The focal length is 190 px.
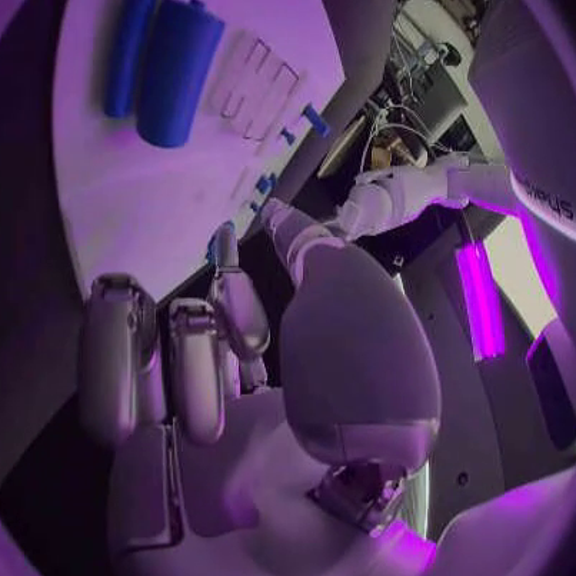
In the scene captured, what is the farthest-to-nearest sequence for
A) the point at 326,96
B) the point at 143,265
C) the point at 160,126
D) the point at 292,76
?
the point at 326,96 > the point at 143,265 > the point at 292,76 > the point at 160,126

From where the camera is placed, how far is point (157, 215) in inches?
5.85

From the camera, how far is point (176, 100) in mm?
63

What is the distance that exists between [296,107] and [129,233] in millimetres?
231

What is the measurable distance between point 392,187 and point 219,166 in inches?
13.88

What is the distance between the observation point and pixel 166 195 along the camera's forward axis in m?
0.142

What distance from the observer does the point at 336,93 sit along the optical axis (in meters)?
0.289

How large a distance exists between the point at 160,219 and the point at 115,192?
0.067m

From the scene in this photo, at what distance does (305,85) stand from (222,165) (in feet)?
0.437

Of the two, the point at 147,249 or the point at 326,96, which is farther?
the point at 326,96

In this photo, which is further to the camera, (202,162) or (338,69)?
(338,69)

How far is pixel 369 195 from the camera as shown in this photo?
0.355 meters

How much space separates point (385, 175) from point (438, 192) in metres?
0.179

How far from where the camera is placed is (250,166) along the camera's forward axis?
0.811 ft

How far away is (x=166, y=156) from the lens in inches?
4.45

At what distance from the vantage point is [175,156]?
0.121 m

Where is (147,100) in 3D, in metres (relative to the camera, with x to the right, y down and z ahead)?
(-0.065, -0.071, 0.059)

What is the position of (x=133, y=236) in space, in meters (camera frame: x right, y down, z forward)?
(-0.137, -0.036, 0.135)

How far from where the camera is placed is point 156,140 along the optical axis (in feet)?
0.236

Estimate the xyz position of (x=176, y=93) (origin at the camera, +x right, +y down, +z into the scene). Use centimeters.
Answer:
(-4.9, -7.1, 6.1)

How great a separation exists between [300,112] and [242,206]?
0.558 feet

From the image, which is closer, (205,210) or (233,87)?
(233,87)

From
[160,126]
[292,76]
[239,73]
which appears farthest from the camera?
[292,76]
